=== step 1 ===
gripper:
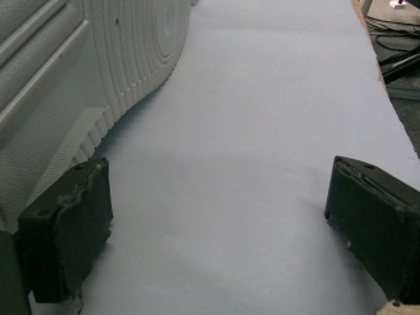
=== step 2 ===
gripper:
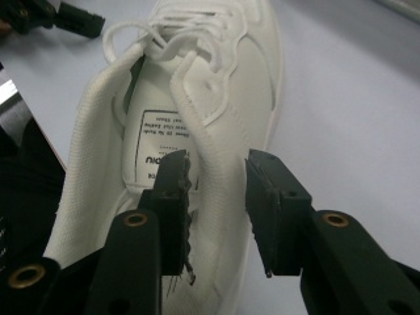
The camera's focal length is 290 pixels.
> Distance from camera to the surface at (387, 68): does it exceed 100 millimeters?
Yes.
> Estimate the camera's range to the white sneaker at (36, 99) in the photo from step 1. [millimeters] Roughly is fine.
74
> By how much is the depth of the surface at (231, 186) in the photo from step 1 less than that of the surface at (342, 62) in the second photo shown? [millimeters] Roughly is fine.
112
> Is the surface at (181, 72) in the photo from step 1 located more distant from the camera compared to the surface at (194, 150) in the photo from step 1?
Yes.
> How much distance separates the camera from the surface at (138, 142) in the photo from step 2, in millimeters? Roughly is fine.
143
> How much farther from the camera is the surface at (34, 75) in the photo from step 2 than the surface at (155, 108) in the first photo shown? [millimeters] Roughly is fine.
114
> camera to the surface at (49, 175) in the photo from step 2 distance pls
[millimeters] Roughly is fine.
331
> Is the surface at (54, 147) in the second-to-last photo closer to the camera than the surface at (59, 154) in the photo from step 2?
Yes.
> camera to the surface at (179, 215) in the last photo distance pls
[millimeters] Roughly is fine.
76
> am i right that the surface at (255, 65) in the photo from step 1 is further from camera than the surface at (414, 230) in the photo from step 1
Yes.
